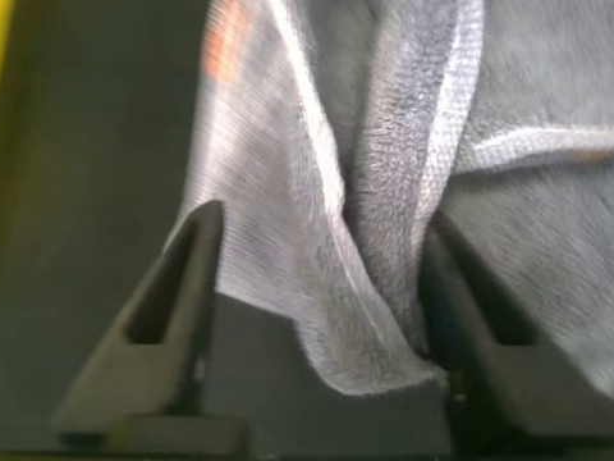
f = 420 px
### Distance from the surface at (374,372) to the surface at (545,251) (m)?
0.083 meters

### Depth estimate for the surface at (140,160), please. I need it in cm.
16.7 centimeters

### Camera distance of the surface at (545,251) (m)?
0.168 meters

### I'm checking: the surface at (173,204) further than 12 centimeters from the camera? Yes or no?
yes

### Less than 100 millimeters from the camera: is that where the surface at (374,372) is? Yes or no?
no

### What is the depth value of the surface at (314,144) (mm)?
157 millimeters

